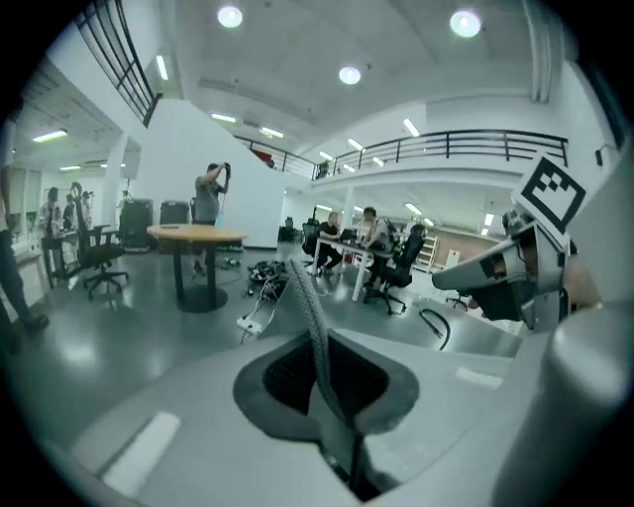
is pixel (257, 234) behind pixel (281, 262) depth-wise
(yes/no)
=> Yes.
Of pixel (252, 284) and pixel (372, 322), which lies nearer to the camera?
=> Pixel (372, 322).
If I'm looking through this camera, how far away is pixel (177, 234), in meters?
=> 0.84 metres.
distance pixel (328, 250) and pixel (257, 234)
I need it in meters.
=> 2.22 metres.
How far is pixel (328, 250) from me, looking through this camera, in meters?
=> 2.93 metres.
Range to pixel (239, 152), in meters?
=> 3.04 metres.
